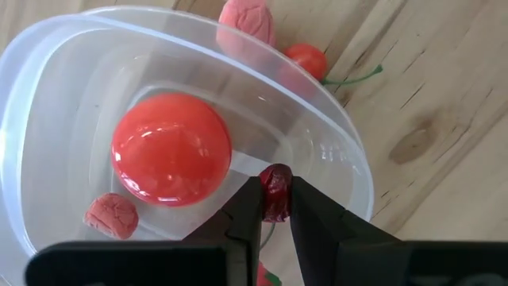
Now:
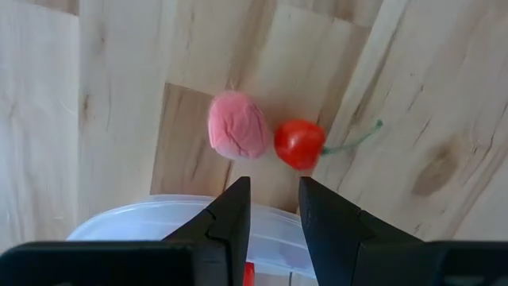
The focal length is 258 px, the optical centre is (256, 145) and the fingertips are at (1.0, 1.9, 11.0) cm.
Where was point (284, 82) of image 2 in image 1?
[302, 7]
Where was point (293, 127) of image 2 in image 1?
[300, 48]
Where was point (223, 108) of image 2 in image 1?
[240, 1]
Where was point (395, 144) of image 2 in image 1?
[386, 101]
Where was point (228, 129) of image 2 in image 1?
[239, 21]
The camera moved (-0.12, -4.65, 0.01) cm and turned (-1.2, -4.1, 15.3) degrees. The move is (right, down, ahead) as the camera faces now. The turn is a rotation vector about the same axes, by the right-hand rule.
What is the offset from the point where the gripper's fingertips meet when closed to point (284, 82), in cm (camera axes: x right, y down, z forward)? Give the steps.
Match in image 1: (302, 7)
Lens distortion: small
With the camera's turn undone = (302, 7) rotated by (1.2, 4.1, -15.3) degrees = (282, -11)
Disparity in y = -11 - 82 = -93 px
Pixels from centre = -11 - 145 = -156 px
Depth = (focal length × move down - pixels from centre × move ahead) / disparity = (258 × (-4.65) - (-156) × 0.01) / (-93) = (-1199.7 - (-1.56)) / (-93) = -1198.14 / (-93) = 12.9 cm
Right of the camera = (x - centre x) × depth / focal length = (284 - 256) × 12.9 / 258 = 1.4 cm
Down from the camera = (y - centre y) × depth / focal length = (82 - 145) × 12.9 / 258 = -3.2 cm
From the fingertips = (right, down, depth) - fingertips = (1.4, -3.2, 12.9) - (1.0, 1.9, 11.0) = (0.4, -5.1, 1.9) cm
If I closed now, would that point be between the fingertips? no
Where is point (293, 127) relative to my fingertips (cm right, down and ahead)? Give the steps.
Match in image 1: (300, 48)
Lens distortion: small
With the camera's turn undone = (300, 48) rotated by (1.2, 4.1, -15.3) degrees = (291, 30)
Disparity in y = 30 - 127 = -97 px
Pixels from centre = 30 - 145 = -115 px
Depth = (focal length × move down - pixels from centre × move ahead) / disparity = (258 × (-4.65) - (-115) × 0.01) / (-97) = (-1199.7 - (-1.15)) / (-97) = -1198.55 / (-97) = 12.4 cm
Right of the camera = (x - centre x) × depth / focal length = (293 - 256) × 12.4 / 258 = 1.8 cm
Down from the camera = (y - centre y) × depth / focal length = (127 - 145) × 12.4 / 258 = -0.9 cm
From the fingertips = (right, down, depth) - fingertips = (1.8, -0.9, 12.4) - (1.0, 1.9, 11.0) = (0.8, -2.8, 1.4) cm
If I closed now, would that point be between the fingertips? no
